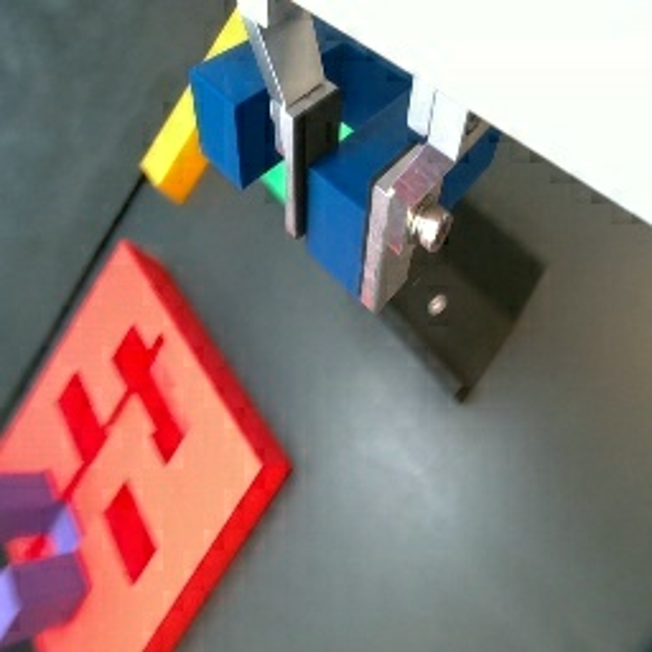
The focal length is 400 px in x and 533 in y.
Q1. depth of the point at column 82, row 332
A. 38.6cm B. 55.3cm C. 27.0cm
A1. A

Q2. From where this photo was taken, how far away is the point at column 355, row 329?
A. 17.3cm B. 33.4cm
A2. B

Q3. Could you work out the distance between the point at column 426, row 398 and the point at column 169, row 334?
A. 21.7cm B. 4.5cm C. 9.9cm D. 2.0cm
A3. A

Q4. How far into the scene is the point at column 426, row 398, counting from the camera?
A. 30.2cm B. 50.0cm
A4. A

